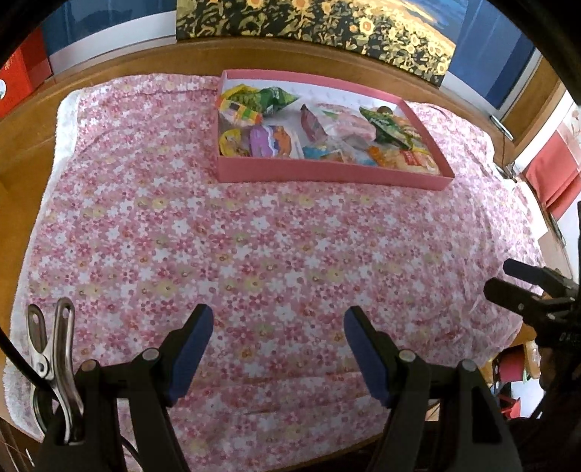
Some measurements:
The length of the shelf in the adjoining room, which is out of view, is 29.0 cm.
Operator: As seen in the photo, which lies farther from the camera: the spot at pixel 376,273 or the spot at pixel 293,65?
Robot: the spot at pixel 293,65
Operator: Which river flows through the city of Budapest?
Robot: The Danube
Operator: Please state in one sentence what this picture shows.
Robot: The picture shows a pink box of assorted wrapped items resting on a pink floral cloth, with black gripper fingers visible in the foreground.
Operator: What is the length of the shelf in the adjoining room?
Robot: 29.0 cm
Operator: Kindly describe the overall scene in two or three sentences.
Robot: A pink floral cloth covers a wooden surface, and an open pink box holding colourful wrapped items stands near its far edge. A dark fabric with a yellow floral pattern lies behind the box. Black gripper fingers extend into the foreground, and another dark gripper is visible at the right.
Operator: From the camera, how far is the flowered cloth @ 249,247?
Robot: about 166mm
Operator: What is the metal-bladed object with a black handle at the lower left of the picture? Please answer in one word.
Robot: Scissors
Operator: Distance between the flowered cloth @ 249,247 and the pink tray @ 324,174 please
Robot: about 95mm
